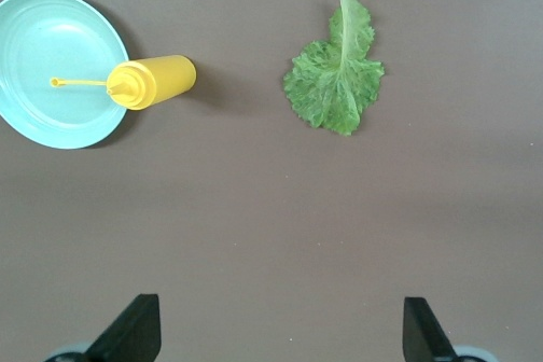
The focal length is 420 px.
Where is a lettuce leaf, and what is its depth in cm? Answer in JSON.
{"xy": [337, 73], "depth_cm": 51.6}
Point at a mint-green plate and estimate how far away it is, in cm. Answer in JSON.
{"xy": [30, 100], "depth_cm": 55.3}
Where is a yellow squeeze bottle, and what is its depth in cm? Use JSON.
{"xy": [154, 81], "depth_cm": 41.4}
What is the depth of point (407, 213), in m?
0.579
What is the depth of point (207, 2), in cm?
51.5
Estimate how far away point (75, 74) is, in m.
0.542
